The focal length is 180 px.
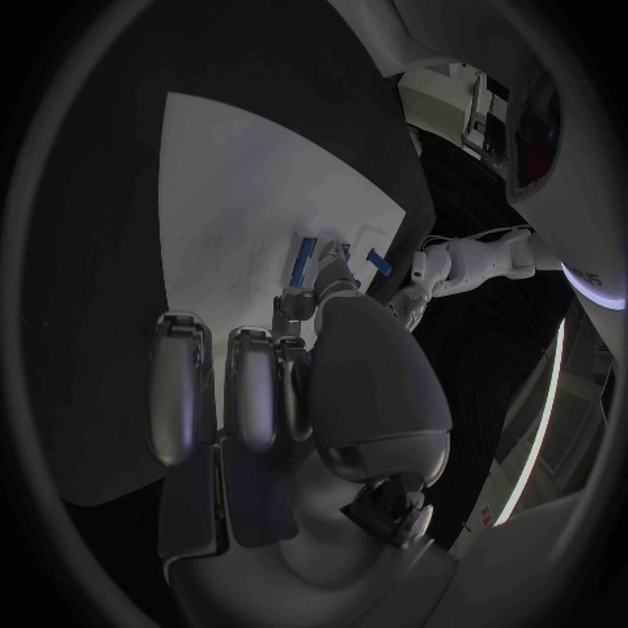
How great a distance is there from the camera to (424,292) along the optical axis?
0.400 metres

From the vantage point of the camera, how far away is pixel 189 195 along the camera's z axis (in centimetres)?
9.0

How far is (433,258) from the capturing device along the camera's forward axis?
0.396m

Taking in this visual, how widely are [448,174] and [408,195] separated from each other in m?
1.208

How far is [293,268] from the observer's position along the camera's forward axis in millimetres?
192

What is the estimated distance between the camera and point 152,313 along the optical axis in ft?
0.373

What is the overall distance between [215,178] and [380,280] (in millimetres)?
463

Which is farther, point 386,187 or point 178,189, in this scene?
point 386,187

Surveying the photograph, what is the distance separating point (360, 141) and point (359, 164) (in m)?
0.022

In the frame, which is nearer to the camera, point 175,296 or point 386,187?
point 175,296

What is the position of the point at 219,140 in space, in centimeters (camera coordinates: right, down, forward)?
(-5.7, -8.8, 8.3)

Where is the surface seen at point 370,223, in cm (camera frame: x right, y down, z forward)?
(9.9, -11.5, 25.9)

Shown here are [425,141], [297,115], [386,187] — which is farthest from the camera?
[425,141]

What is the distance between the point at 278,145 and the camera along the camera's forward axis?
0.111 meters

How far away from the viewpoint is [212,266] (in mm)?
133

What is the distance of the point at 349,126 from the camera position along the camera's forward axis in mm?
137

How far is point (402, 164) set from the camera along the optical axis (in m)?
0.229

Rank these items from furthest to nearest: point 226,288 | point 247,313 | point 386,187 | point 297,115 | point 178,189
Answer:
point 386,187 > point 247,313 > point 226,288 > point 297,115 > point 178,189

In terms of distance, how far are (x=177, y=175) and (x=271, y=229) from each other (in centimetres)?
9.0

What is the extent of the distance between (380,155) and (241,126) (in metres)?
0.183

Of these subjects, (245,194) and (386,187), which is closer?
(245,194)

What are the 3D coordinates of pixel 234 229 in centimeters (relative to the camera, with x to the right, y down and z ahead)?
(-6.0, -5.4, 13.0)

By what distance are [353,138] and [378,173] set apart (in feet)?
0.252
